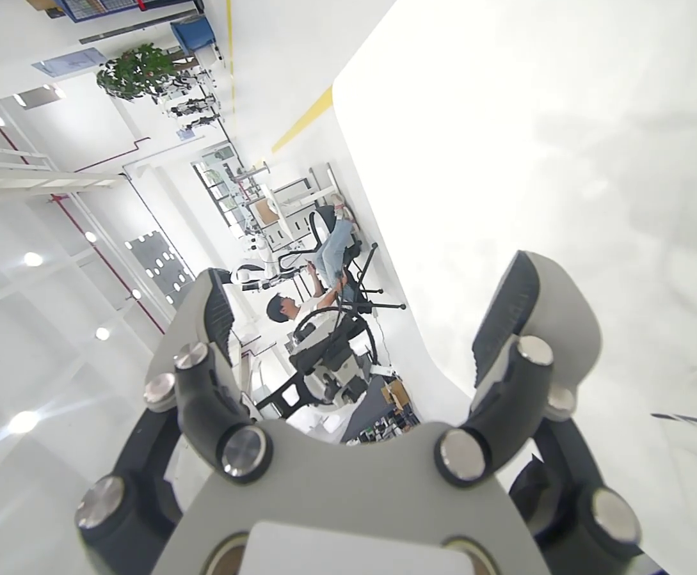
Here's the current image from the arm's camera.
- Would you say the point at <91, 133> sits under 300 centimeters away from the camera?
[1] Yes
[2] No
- [2] No
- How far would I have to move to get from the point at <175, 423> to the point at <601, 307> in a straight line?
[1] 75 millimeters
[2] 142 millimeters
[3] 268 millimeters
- [3] 268 millimeters
